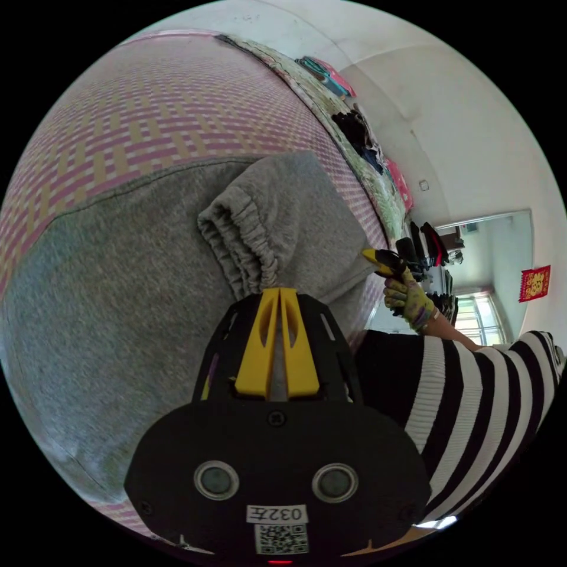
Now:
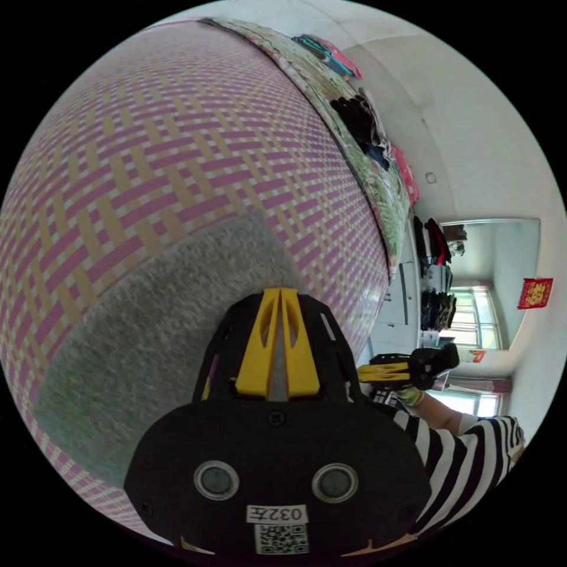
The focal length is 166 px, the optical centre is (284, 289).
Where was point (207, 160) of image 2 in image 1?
[258, 135]
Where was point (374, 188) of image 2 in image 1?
[370, 181]
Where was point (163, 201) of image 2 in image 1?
[234, 145]
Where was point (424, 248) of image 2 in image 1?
[422, 251]
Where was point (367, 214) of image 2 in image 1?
[366, 201]
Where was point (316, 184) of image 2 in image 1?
[325, 168]
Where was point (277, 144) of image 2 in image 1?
[297, 138]
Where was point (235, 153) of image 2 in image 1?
[273, 136]
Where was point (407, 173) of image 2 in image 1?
[401, 182]
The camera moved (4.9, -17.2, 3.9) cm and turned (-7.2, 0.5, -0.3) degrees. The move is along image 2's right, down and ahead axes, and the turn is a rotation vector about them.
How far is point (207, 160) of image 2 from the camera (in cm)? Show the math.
Same point in image 1: (258, 135)
Lens distortion: too large to triangulate
Depth by eye ≈ 16.9 cm
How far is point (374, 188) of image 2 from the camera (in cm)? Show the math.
Same point in image 1: (370, 181)
Lens distortion: too large to triangulate
Depth by eye ≈ 48.0 cm
